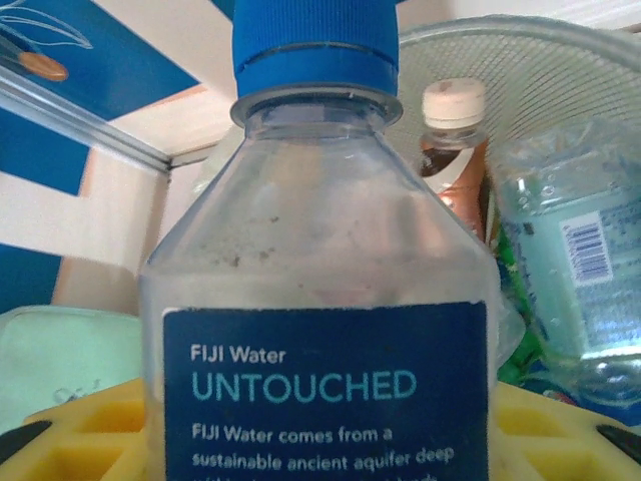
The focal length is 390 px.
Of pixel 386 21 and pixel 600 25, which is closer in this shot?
pixel 386 21

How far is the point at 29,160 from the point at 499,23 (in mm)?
717

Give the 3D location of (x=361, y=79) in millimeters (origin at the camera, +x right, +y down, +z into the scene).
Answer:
(8, -30, 73)

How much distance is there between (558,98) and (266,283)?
0.201 meters

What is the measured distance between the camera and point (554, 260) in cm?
17.2

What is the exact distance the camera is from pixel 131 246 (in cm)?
78.1

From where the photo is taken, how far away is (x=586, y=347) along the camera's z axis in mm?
182

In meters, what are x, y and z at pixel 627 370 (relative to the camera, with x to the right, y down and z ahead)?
(0.141, 0.059, 0.178)

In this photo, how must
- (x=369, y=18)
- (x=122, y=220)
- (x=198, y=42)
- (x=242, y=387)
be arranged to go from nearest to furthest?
(x=242, y=387), (x=369, y=18), (x=198, y=42), (x=122, y=220)

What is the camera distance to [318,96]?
0.242 feet

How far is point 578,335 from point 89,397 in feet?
0.649

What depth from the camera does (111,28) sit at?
0.487 meters

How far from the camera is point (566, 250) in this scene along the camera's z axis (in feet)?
0.551

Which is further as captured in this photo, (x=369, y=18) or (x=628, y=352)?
(x=628, y=352)

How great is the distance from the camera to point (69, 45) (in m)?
0.524

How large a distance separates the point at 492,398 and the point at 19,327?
63.2 centimetres

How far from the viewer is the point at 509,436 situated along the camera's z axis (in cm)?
6.1
